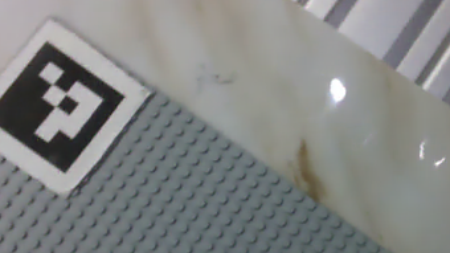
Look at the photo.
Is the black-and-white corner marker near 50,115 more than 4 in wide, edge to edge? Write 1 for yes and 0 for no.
0

